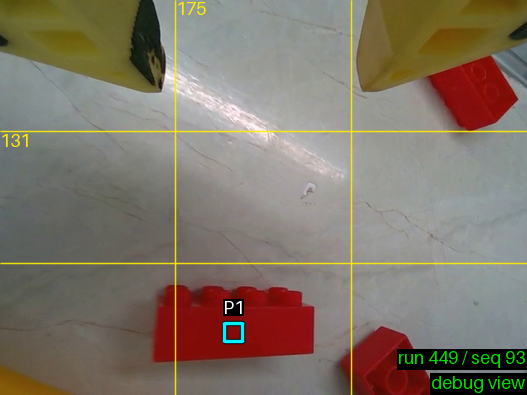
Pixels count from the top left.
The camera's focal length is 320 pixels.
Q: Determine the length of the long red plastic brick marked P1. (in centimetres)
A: 6.4 centimeters
